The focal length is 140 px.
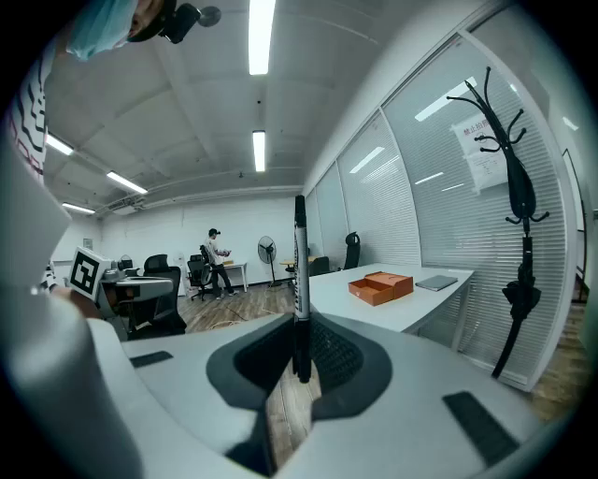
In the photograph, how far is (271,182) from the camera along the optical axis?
4.08 metres

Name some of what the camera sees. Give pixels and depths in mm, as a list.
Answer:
- slim black marker pen (300, 280): 108 mm

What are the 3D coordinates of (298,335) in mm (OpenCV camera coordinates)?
(-2, 72, 98)

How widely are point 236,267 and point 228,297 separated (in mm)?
819

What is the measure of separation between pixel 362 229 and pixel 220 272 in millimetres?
3431

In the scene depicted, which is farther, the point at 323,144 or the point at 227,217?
the point at 227,217

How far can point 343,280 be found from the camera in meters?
1.08

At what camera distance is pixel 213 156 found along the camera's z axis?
2985mm

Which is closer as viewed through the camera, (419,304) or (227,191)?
(419,304)

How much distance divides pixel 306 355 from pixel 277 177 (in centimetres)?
460.6

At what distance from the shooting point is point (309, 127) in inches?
105.56

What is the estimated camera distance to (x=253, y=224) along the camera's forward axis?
400.2 cm

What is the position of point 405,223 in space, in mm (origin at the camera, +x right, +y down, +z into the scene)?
(967, -182, 1126)

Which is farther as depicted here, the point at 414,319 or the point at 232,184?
the point at 232,184

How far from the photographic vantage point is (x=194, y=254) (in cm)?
337.1

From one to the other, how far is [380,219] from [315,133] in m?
2.56

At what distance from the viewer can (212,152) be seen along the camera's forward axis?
2818 mm

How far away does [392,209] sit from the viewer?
124.9 centimetres
